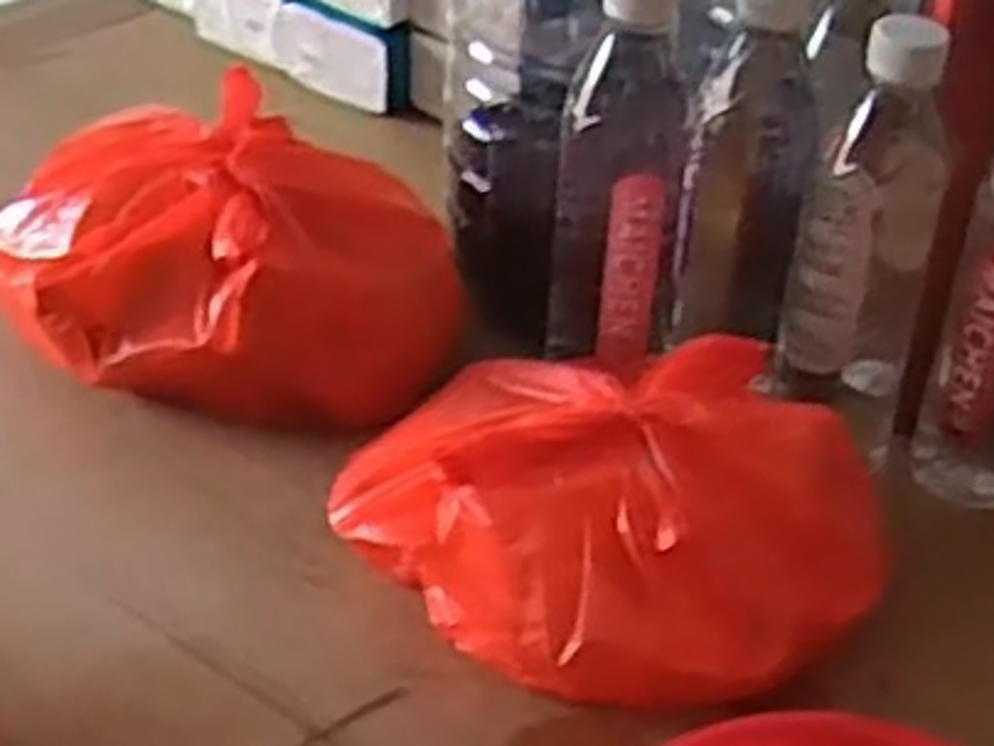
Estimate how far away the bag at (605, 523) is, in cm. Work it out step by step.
Edges: (329, 526), (868, 468)
True size ≈ 23.2 cm
Size in the image = √((868 − 329)² + (526 − 468)²) = 542 px
Focal length ≈ 1550 px
Distance = focal length × true size / size in the image = 1550 × 23.2 / 542 = 66.3 cm
